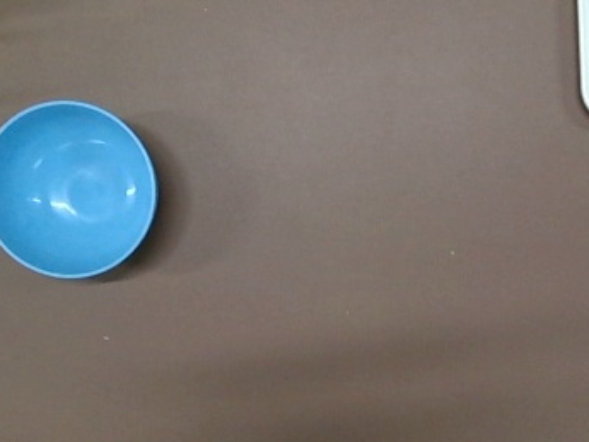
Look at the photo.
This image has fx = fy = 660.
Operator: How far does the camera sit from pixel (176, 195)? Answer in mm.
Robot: 567mm
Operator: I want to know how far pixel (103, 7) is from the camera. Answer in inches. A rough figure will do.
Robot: 22in
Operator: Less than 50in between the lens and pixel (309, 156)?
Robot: Yes
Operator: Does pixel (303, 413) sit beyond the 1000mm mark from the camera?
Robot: No
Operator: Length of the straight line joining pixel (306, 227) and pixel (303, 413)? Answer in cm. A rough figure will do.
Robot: 16cm
